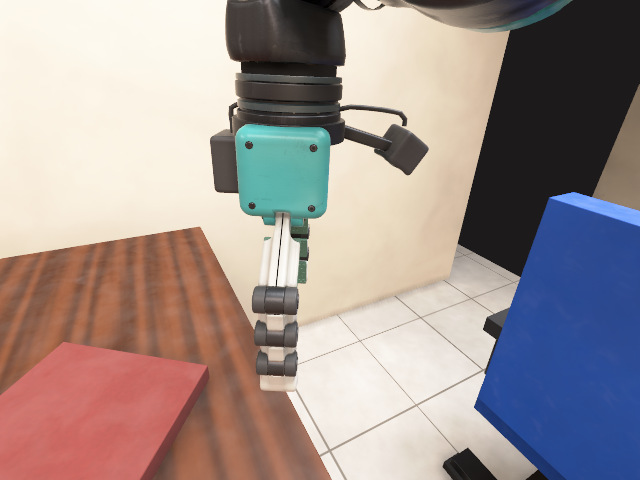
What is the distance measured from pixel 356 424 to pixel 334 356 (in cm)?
34.2

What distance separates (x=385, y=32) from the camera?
4.272 ft

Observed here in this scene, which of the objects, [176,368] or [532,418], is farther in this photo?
[532,418]

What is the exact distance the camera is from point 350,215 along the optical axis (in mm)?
1596

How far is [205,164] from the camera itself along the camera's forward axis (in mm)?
1188

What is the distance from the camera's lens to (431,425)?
50.50 inches

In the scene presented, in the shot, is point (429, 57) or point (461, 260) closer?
point (429, 57)

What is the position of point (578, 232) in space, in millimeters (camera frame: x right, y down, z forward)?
(385, -11, 506)

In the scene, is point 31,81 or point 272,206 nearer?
point 272,206

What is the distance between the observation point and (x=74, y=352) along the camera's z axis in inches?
18.44

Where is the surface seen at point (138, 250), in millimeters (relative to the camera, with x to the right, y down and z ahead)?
(-416, 24, 778)

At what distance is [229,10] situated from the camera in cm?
16.8

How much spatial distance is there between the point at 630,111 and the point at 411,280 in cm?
216.0

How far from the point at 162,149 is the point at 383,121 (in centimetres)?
89.3

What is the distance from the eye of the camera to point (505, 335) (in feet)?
2.13

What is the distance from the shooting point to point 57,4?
33.67 inches

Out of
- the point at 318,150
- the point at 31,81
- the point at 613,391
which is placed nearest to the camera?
the point at 318,150

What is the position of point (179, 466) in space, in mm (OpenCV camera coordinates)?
(-151, 243, 365)

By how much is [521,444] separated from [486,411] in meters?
0.09

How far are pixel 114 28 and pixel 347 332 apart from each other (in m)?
1.49

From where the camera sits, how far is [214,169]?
0.695 feet

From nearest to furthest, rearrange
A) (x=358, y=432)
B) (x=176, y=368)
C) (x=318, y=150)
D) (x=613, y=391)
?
(x=318, y=150)
(x=176, y=368)
(x=613, y=391)
(x=358, y=432)

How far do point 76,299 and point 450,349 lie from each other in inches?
60.73
